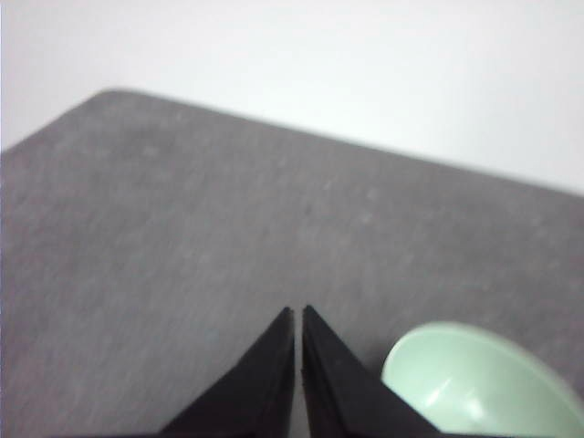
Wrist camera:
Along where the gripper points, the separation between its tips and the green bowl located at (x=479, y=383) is 0.136 metres.
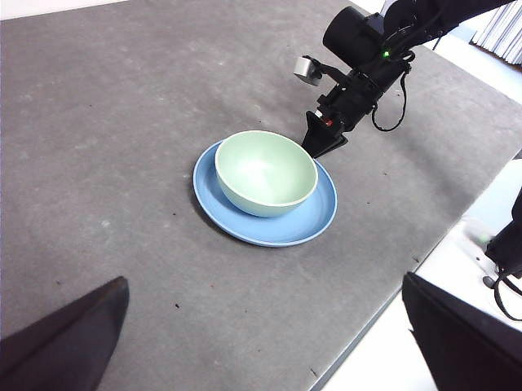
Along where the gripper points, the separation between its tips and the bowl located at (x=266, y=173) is 0.418 metres.
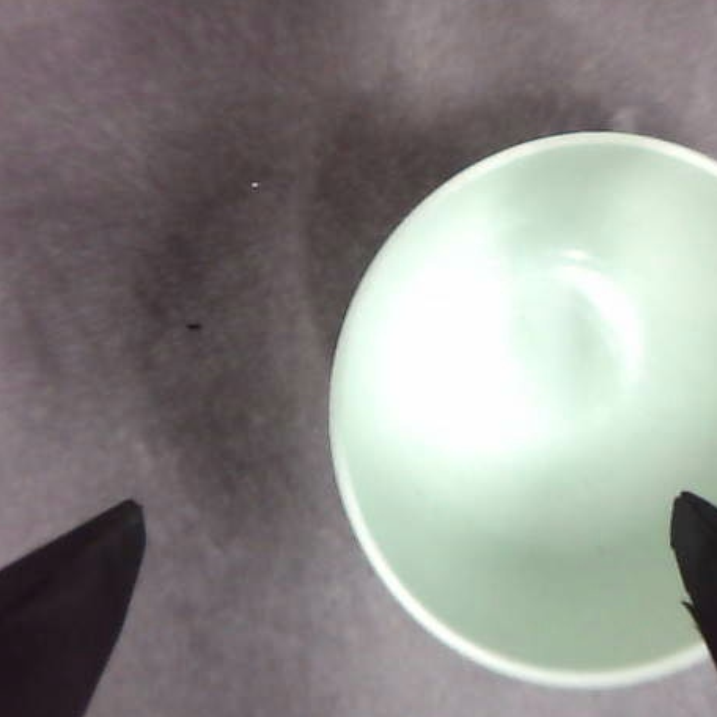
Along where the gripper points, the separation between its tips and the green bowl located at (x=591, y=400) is 0.108 metres.
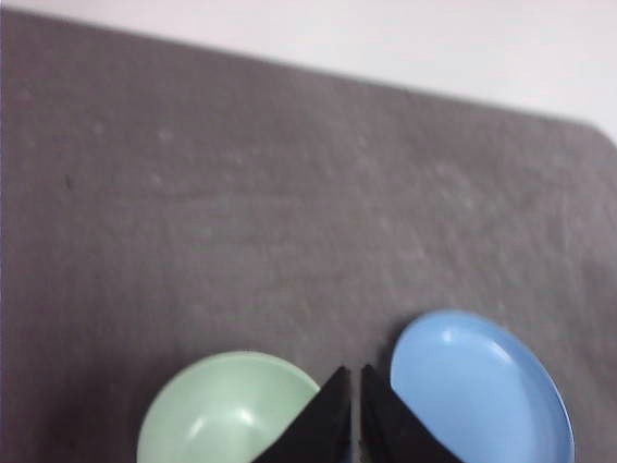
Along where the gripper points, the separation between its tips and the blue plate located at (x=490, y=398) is 0.319 metres.
